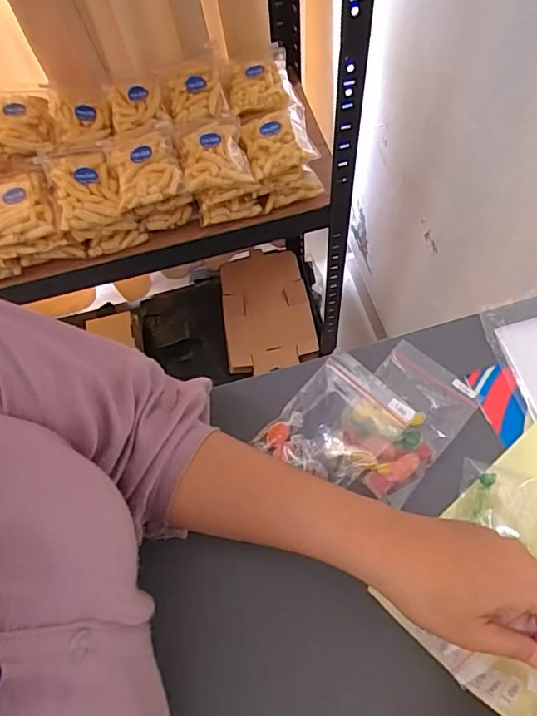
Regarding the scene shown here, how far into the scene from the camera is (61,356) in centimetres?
29.9

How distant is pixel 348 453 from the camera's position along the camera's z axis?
378 millimetres

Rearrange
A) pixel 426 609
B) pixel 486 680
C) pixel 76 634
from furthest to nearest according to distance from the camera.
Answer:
pixel 486 680, pixel 426 609, pixel 76 634

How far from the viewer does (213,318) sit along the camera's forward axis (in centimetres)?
136.4

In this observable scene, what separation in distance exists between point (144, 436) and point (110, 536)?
7.2cm

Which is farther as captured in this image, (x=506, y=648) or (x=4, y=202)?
(x=4, y=202)

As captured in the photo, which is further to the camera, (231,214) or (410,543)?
(231,214)

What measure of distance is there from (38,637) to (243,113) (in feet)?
2.283

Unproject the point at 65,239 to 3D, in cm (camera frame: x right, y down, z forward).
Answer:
(-26.0, -15.3, 67.8)

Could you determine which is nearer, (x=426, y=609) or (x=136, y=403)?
(x=426, y=609)

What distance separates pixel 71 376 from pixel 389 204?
2.992ft

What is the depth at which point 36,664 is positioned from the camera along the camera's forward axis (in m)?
0.212

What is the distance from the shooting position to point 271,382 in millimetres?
416

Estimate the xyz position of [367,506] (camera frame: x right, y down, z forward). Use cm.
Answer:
(5.7, 8.5, 29.6)

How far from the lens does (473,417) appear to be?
38.4 cm

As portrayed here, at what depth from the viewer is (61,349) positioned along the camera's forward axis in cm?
30.4

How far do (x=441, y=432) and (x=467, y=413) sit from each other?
0.026m

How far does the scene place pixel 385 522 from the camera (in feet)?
0.946

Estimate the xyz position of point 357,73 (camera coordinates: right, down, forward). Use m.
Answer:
(0.098, -0.312, 0.560)

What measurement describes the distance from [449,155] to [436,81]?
0.340 ft

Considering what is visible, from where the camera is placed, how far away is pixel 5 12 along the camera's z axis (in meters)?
0.735

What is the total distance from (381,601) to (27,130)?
72.6cm

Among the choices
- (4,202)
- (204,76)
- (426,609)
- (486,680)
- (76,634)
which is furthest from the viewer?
(204,76)
